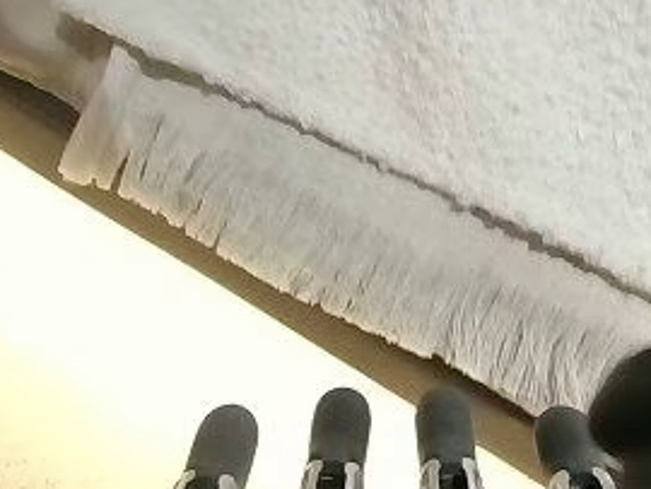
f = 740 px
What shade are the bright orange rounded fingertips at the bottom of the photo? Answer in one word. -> Black, not orange.
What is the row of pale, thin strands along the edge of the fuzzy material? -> A fringe
camera to the short fringe at (324, 266) distance pls -> 31.5 centimeters.
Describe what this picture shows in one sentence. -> A fuzzy white textile with a pale fringe along its edge lies next to a brown strip and a very bright area, with dark rounded gripper fingertips at the bottom.
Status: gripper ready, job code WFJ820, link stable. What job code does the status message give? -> The job code is WFJ820.
